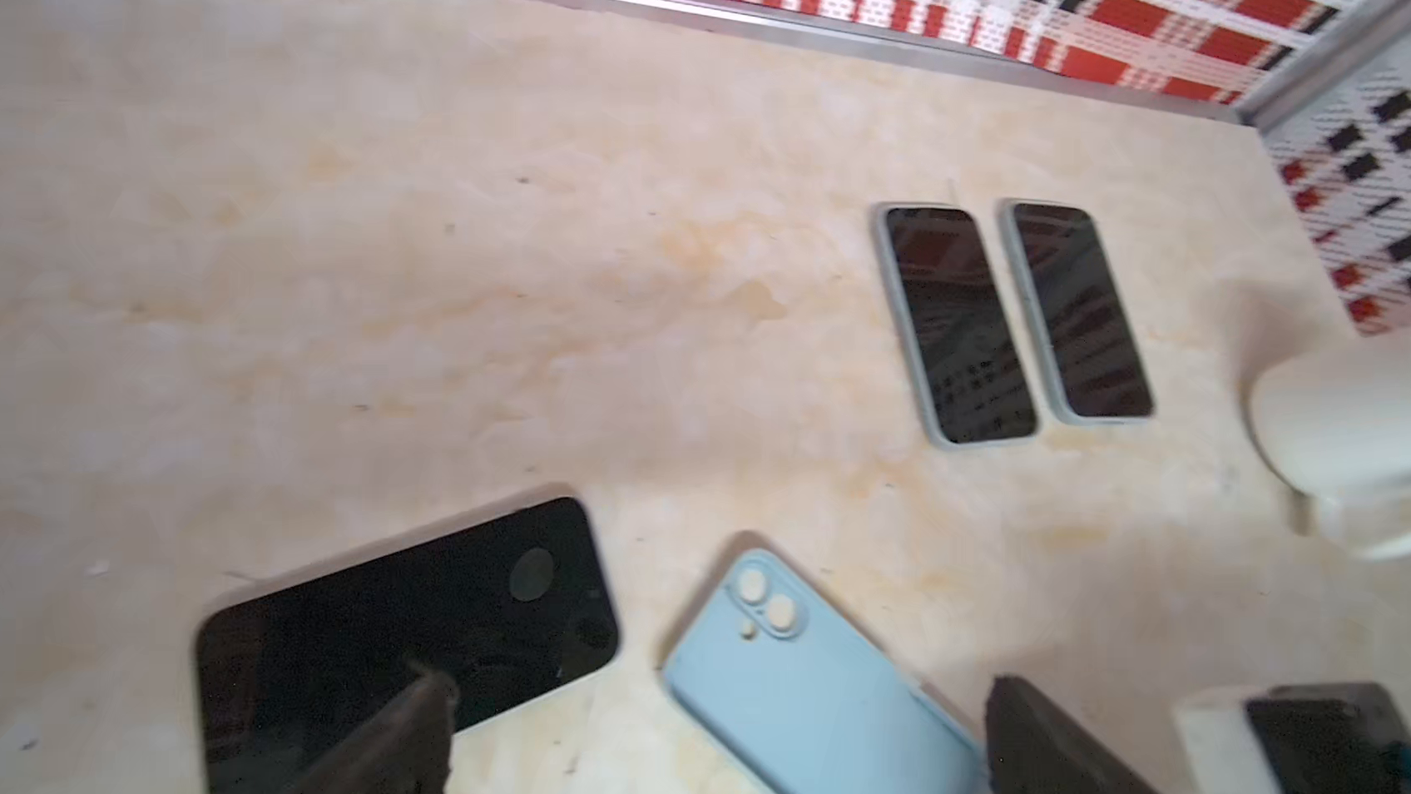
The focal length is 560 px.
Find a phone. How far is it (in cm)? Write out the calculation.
Location: (971, 385)
Edge pixels: (918, 204), (988, 442)
Size in pixels = sqrt((988 - 918)**2 + (442 - 204)**2) = 248 px
Actual size ~ 14.7 cm
Distance from the camera = focal length * actual size / size in pixels = 560 * 14.7 / 248 = 33.2 cm
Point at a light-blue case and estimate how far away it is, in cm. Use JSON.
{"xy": [810, 707], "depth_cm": 25.4}
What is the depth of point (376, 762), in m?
0.075
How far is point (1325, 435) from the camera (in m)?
0.340
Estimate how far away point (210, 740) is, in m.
0.196
